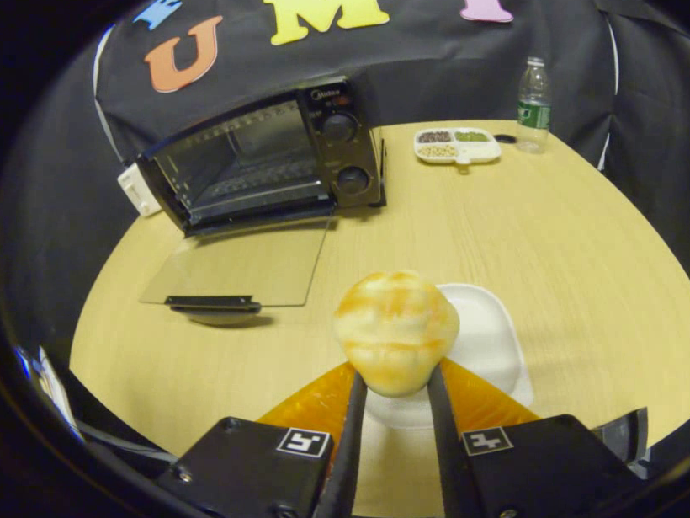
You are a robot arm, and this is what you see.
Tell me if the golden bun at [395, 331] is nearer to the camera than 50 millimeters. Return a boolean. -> False
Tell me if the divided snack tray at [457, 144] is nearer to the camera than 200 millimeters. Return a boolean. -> False
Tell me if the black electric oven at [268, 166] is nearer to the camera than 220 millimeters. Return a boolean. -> False
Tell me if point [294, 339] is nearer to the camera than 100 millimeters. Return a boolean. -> False
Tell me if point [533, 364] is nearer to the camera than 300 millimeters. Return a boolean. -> True
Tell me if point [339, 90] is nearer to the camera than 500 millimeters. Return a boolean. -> True
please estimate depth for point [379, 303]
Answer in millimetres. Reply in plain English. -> Point [379, 303] sits 131 millimeters from the camera.
